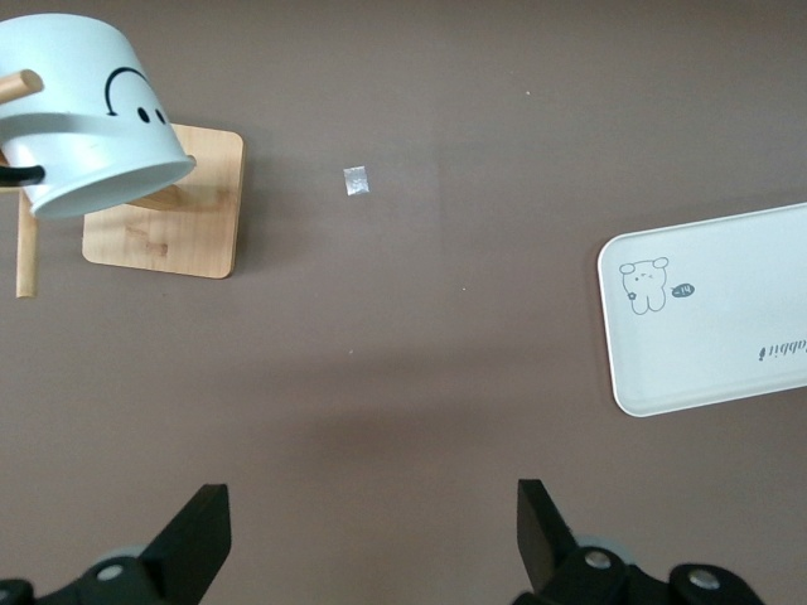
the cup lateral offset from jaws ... Left: 16 cm
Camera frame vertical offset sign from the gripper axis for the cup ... Up
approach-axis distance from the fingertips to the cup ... 10 cm
